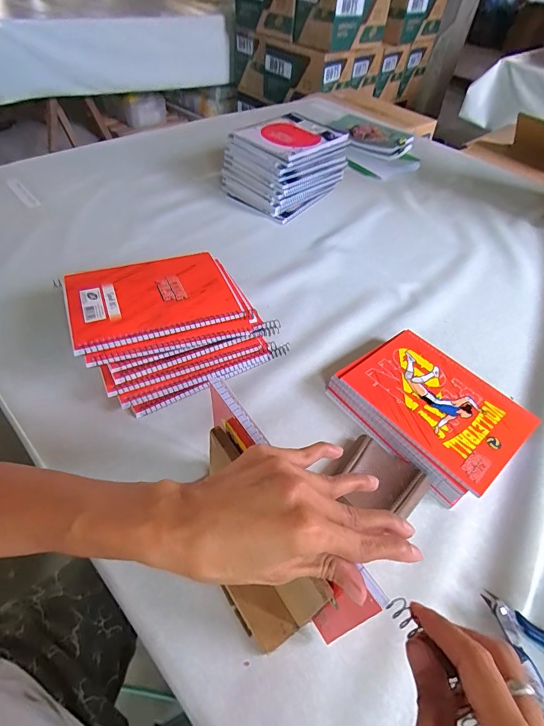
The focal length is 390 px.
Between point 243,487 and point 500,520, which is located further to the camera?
point 500,520

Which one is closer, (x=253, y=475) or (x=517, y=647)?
(x=253, y=475)

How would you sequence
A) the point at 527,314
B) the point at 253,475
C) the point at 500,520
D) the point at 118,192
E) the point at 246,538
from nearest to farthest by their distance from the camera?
1. the point at 246,538
2. the point at 253,475
3. the point at 500,520
4. the point at 527,314
5. the point at 118,192

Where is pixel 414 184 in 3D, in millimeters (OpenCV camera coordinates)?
(360, -450, 979)

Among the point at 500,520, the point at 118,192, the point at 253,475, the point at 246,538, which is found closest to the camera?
the point at 246,538

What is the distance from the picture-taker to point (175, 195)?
83.5 centimetres

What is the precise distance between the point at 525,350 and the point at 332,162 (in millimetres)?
533

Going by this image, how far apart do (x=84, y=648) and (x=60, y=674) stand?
0.125ft

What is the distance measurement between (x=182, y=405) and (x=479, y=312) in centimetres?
51.8

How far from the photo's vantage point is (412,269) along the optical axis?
2.389ft

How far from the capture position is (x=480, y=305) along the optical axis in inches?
26.60

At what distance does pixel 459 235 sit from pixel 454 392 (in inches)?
18.79

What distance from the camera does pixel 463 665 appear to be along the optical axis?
0.188 metres

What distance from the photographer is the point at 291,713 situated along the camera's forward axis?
0.305 meters

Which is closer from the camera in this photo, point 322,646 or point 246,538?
point 246,538

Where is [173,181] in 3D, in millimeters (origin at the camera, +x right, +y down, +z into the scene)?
(-225, -414, 887)

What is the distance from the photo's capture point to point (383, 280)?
69.6 cm

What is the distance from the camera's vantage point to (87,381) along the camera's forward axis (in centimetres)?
49.1

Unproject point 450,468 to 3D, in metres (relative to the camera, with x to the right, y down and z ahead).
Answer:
(0.195, 0.116, 0.427)

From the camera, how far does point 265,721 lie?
0.978 ft

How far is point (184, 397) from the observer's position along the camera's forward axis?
1.615ft

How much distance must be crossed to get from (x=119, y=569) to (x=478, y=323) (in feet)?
2.021

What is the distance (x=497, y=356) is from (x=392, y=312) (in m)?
0.171
